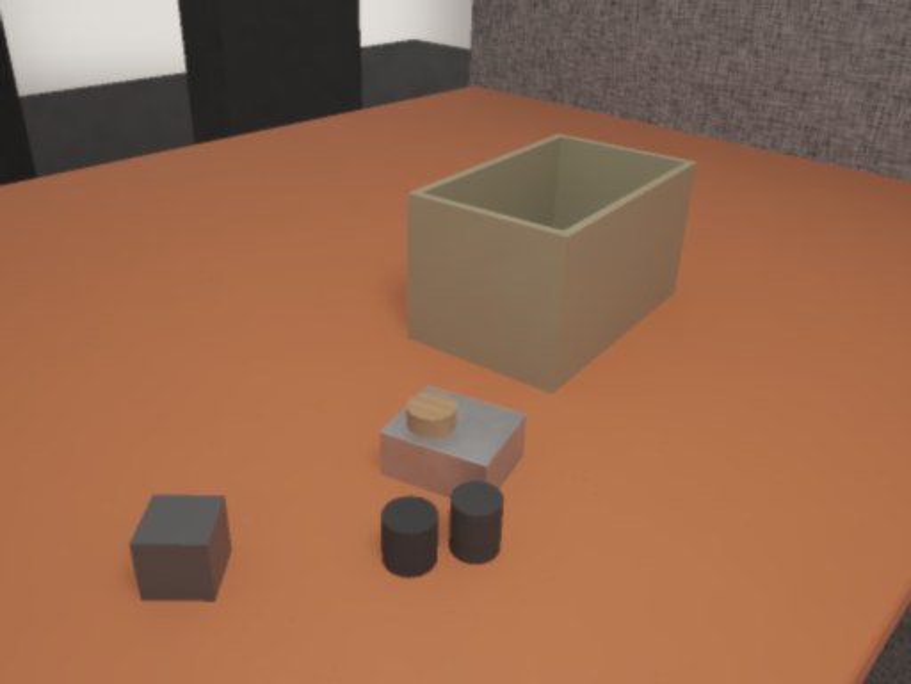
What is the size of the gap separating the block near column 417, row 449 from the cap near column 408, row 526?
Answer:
Roughly 0.03 m.
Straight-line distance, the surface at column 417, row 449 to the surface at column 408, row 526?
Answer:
Roughly 0.06 m.
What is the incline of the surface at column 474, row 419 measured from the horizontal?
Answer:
Roughly 0 deg.
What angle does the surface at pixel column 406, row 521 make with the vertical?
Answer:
Roughly 90 deg.
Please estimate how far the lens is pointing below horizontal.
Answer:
Roughly 29 deg.
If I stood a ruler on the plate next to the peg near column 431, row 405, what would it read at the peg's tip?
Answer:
Roughly 0.01 m.
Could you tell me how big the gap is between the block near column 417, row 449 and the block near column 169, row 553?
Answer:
Roughly 0.09 m.
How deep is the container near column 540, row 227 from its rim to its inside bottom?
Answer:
Roughly 0.10 m.
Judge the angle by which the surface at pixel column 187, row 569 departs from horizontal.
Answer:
Roughly 90 deg.
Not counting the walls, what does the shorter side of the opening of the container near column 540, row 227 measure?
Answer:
Roughly 0.10 m.
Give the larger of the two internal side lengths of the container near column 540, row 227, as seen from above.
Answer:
Roughly 0.18 m.
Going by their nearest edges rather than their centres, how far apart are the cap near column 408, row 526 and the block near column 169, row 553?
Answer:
Roughly 0.07 m.
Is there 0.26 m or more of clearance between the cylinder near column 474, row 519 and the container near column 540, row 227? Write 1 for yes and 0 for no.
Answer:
0
